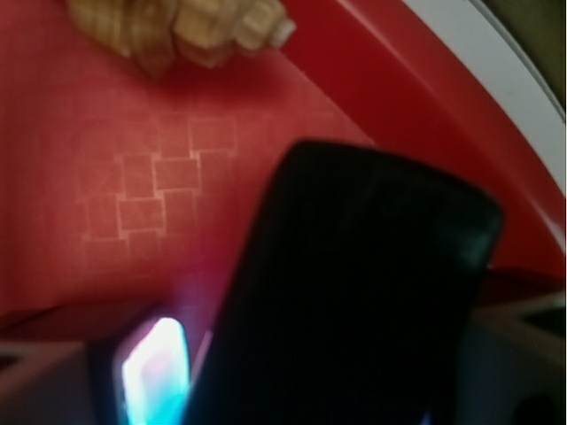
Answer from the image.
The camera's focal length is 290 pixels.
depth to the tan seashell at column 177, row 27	1.6 in.
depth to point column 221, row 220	2.6 in.
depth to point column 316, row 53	2.4 in.
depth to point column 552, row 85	3.2 in.
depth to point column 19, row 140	2.3 in.
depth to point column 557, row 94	3.2 in.
